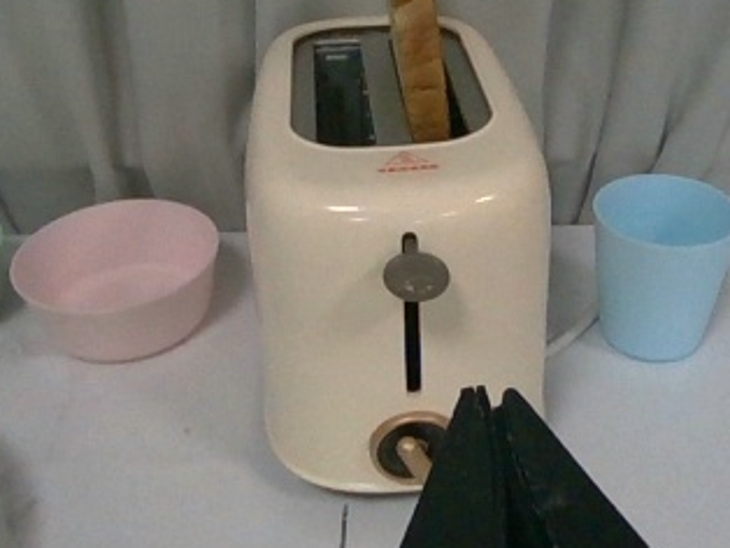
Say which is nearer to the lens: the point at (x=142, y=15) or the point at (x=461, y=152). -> point at (x=461, y=152)
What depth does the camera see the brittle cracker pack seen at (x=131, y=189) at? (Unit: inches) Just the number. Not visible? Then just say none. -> none
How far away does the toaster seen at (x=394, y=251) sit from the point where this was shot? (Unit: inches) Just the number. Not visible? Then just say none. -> 13.8
